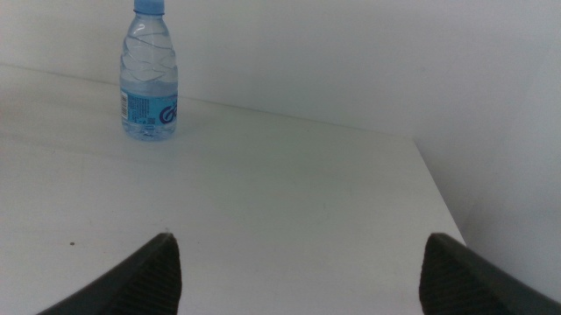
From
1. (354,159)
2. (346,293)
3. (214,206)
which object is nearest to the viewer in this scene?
(346,293)

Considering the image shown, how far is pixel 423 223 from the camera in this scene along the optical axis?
45.8 centimetres

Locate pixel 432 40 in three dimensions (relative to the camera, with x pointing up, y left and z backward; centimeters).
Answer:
(17.2, -22.5, -58.8)

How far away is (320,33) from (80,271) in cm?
44.6

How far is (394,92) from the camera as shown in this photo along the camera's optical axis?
63.0 cm

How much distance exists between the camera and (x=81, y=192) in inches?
15.16

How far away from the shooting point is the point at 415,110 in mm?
643

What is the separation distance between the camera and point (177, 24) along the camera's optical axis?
0.59 m

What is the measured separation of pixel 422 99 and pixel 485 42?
117mm

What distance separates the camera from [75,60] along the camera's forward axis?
0.62 m

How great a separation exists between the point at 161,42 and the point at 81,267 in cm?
26.2

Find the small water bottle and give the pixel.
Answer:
[150,74]

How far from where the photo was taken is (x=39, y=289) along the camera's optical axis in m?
0.29

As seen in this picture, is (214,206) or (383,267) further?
(214,206)

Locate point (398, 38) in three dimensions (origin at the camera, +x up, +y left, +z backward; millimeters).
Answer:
(176, -175, -589)

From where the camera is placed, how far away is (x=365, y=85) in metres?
0.63

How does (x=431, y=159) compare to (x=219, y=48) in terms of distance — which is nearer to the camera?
(x=219, y=48)

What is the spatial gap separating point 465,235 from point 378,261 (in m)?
0.42
